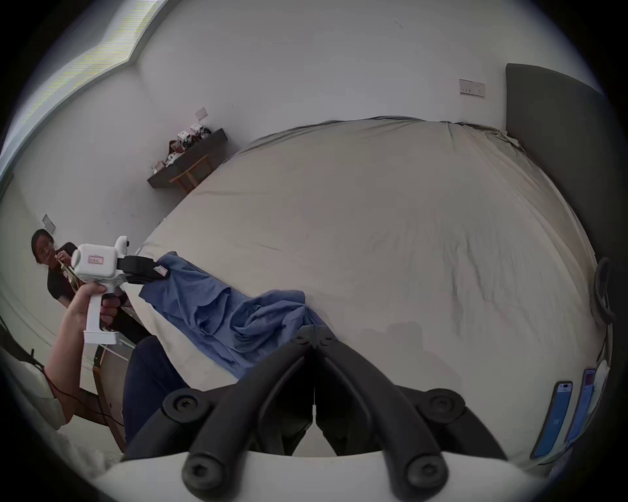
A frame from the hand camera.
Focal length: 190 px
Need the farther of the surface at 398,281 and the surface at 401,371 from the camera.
The surface at 398,281.
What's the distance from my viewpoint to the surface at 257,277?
0.398 m.
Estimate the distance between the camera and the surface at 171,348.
0.324 m.
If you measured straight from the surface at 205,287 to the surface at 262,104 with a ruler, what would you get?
1.470 m.
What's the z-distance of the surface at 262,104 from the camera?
1.122 m.
